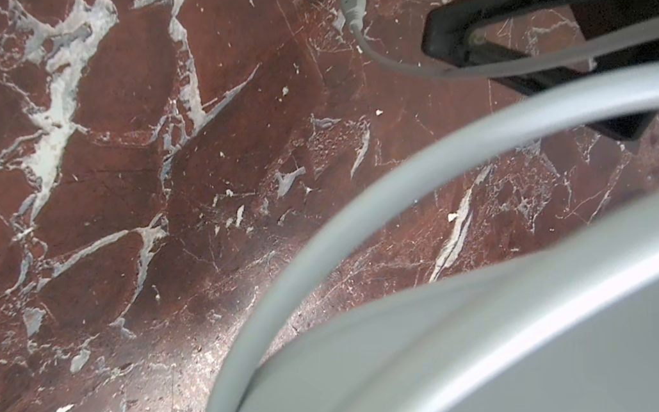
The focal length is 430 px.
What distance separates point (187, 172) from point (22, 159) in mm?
86

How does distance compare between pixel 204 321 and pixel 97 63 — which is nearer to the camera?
pixel 97 63

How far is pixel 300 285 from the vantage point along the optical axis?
7.5cm

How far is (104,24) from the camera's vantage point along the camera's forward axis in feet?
0.681

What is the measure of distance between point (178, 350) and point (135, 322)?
1.22 inches

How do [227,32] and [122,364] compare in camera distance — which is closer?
[122,364]

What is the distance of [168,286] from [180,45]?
12.6 cm

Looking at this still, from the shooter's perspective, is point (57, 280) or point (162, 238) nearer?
point (57, 280)

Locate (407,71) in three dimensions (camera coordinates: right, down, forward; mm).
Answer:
(47, -84, 328)

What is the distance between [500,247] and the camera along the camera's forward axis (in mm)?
403

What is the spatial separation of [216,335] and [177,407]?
0.045m

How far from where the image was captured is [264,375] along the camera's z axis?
0.078m

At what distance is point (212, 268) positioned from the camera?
0.245 m

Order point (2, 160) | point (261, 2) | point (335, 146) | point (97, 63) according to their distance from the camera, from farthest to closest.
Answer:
point (335, 146)
point (261, 2)
point (97, 63)
point (2, 160)

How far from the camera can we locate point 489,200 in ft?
1.287

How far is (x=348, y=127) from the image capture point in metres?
0.305

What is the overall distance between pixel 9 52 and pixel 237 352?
19.5 cm

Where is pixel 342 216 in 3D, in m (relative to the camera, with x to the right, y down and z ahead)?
(0.001, 0.002, 0.075)

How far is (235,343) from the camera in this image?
77 mm

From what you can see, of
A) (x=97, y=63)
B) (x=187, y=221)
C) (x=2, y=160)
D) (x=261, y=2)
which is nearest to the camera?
(x=2, y=160)

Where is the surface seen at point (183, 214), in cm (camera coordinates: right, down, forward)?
(-8.3, 0.4, 23.4)

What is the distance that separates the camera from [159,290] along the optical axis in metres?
0.225

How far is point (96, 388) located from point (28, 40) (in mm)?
171
